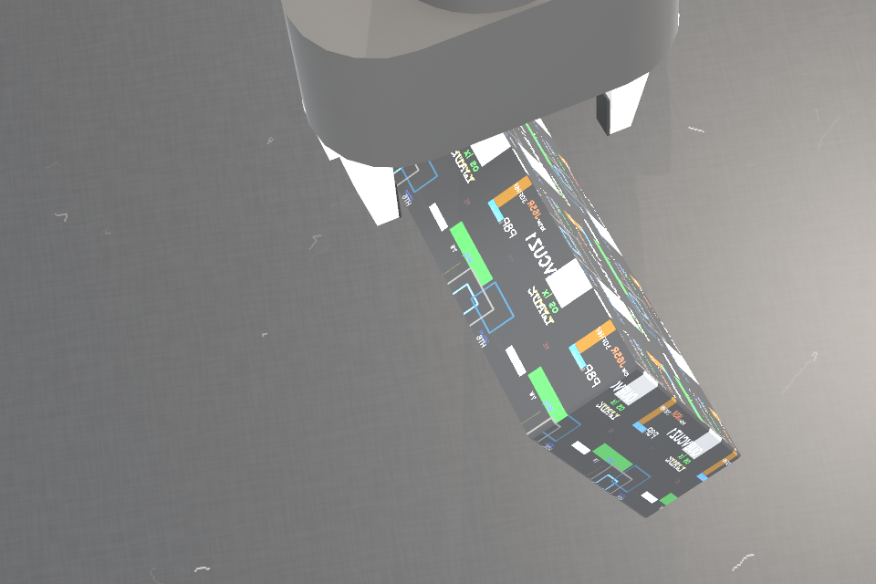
Straight-line distance, the surface at (x=265, y=568) to the box at (x=565, y=318): 25.2 cm.
Relative to the camera, the surface at (x=583, y=180) sits at a depth of 80.9 cm.
Comparing how far the surface at (x=590, y=26) and the surface at (x=265, y=568) are from the camera, the farther is the surface at (x=265, y=568).
The box at (x=565, y=318) lies at roughly 54.1 cm from the camera.
The distance from the camera to the surface at (x=642, y=295) is 62.8 cm.
The surface at (x=660, y=332) has a depth from the camera of 60.9 cm.
Judging by eye, the surface at (x=635, y=283) is 63.0 cm from the camera.
